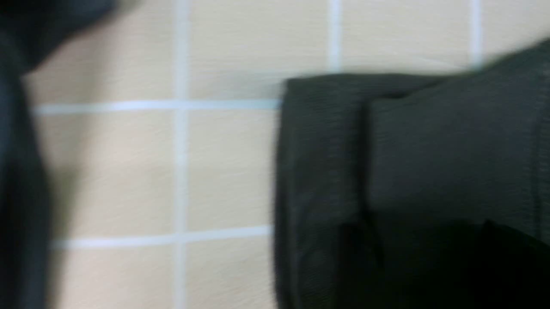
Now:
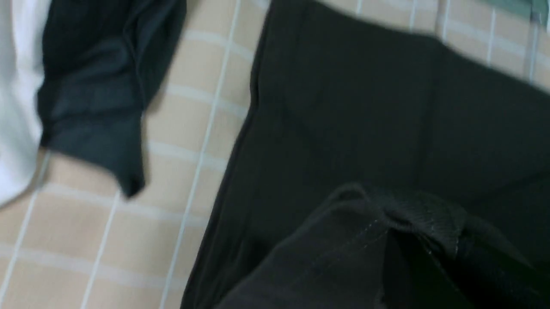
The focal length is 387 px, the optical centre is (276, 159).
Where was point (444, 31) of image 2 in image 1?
out of view
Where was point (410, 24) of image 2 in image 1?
out of view
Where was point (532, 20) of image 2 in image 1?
out of view
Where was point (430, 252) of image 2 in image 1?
on the gripper
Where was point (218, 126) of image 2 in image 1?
out of view
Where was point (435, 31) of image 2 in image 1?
out of view
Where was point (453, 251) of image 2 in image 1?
on the gripper
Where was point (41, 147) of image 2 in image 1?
out of view
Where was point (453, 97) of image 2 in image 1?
out of view
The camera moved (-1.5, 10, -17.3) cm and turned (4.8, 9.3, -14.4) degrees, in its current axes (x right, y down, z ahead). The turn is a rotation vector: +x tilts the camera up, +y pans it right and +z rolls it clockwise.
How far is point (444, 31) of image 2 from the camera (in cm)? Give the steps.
Same point in image 1: out of view, so can't triangulate
Depth ≈ 33.9 cm
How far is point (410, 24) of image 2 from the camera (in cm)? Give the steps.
Same point in image 1: out of view, so can't triangulate
Depth ≈ 33.0 cm
